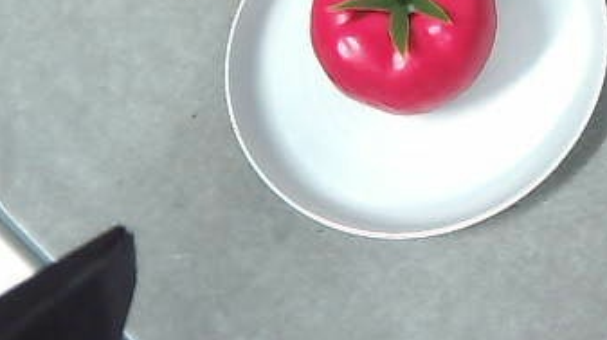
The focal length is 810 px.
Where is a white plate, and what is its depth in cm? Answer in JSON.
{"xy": [373, 173], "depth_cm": 37.7}
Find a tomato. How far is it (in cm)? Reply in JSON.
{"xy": [404, 11], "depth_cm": 33.6}
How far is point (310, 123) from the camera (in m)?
0.40
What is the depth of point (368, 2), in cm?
33.7
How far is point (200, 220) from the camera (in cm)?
39.6
